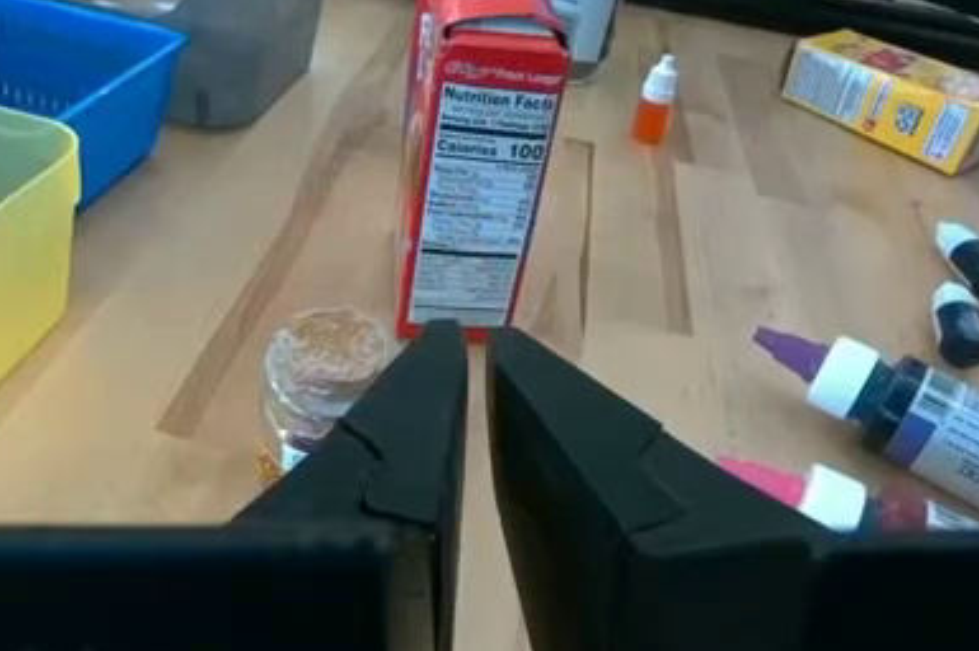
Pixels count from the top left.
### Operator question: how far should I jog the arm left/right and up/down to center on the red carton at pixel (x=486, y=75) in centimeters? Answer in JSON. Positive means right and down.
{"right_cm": 1.6, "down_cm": -0.8}

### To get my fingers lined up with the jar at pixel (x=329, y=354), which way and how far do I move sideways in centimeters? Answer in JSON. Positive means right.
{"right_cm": -3.2}

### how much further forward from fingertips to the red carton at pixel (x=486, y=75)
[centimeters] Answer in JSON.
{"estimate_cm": 16.0}

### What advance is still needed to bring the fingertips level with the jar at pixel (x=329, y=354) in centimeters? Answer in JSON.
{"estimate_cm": 11.5}

